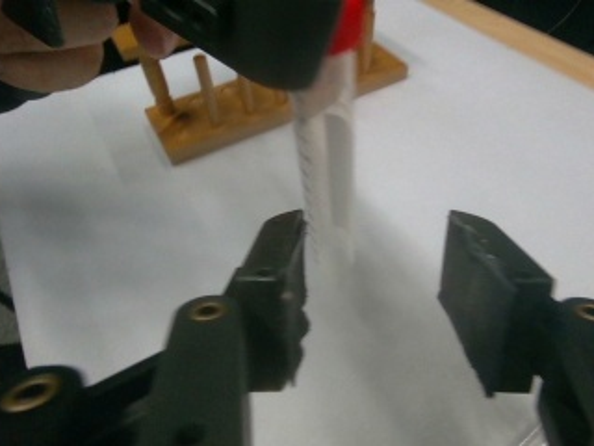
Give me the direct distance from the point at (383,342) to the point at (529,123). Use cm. 24.8 centimeters
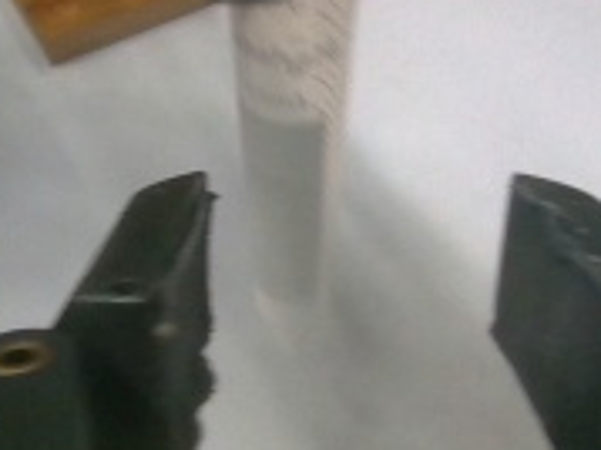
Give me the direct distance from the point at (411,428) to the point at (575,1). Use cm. 22.5 centimeters
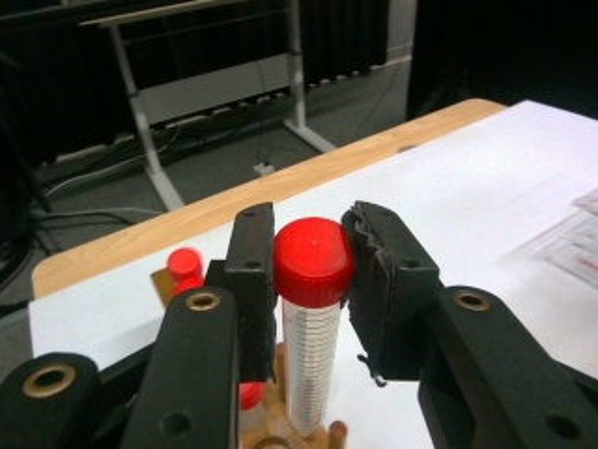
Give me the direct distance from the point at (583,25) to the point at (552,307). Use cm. 99.3 centimeters
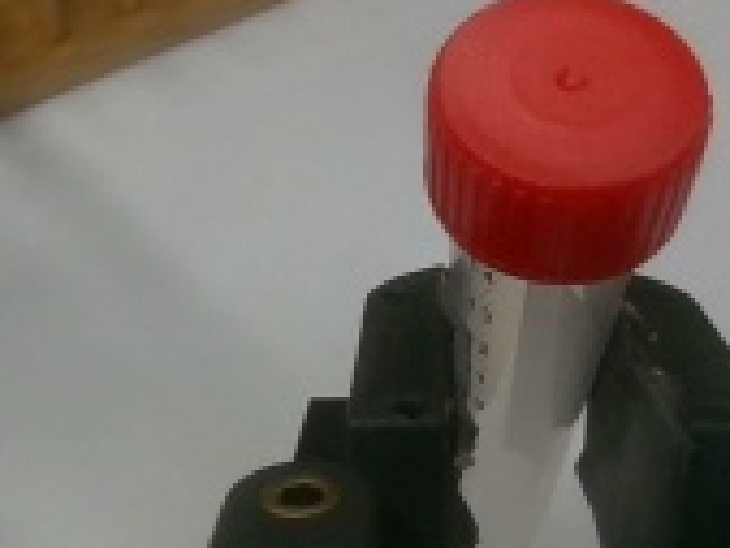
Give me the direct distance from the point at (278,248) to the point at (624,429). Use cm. 23.4 centimeters
